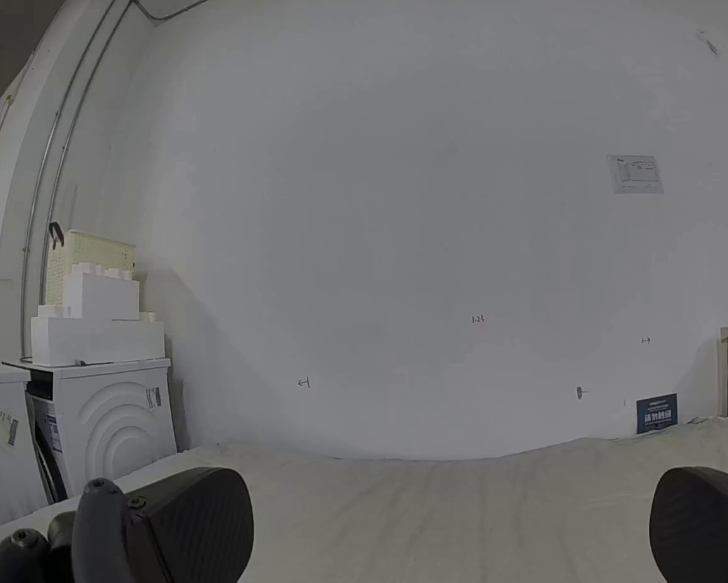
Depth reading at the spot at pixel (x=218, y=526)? Roughly 7.2cm
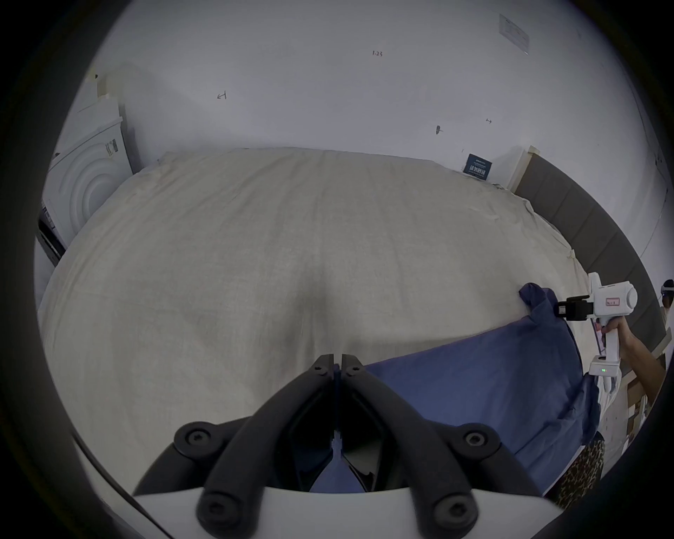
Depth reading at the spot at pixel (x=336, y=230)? Roughly 34.2cm
